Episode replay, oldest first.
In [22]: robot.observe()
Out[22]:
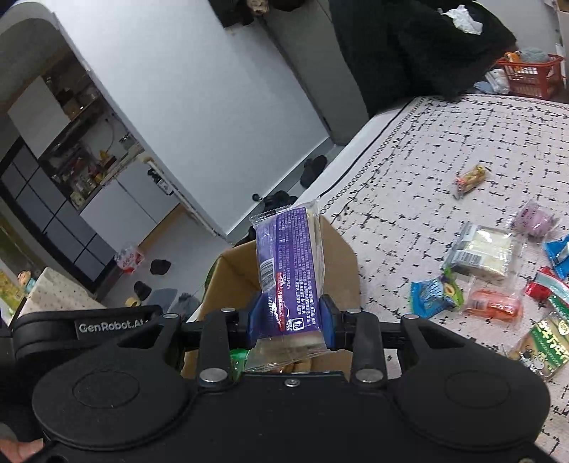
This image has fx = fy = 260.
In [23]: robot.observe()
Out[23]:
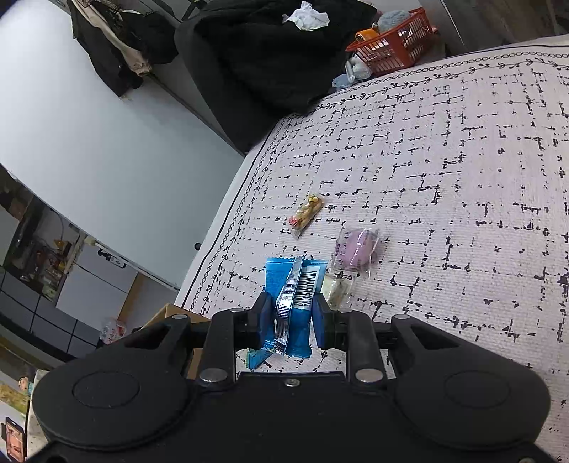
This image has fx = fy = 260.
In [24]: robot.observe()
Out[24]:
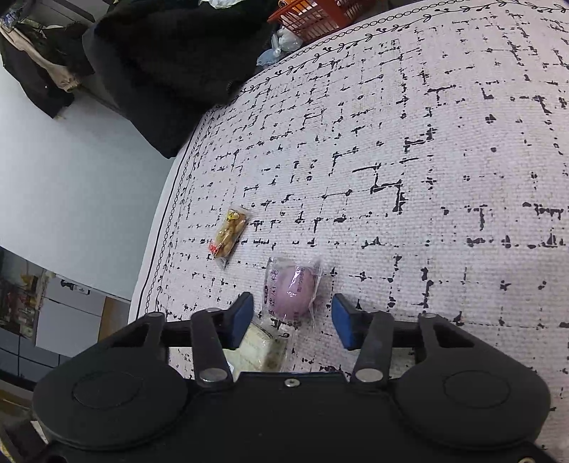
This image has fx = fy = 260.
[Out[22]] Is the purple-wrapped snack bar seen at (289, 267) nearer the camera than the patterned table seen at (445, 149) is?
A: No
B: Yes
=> B
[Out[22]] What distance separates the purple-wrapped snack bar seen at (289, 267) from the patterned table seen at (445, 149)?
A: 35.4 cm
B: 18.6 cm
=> A
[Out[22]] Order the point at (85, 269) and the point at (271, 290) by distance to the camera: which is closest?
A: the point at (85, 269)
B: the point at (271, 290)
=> B
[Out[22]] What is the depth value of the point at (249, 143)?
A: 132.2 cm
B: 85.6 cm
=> A
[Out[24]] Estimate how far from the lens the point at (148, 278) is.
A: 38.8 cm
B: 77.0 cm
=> A
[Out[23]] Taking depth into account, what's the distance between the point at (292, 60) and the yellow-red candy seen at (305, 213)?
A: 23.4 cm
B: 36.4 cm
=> B
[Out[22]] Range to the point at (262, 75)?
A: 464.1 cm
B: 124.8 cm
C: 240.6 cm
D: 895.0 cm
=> B
